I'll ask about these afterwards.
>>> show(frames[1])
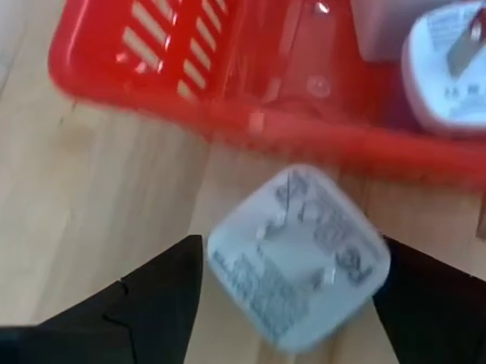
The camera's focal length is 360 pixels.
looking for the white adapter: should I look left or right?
right
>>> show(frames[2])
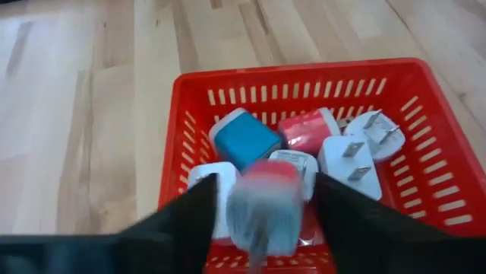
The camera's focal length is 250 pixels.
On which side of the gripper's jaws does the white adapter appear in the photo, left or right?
right
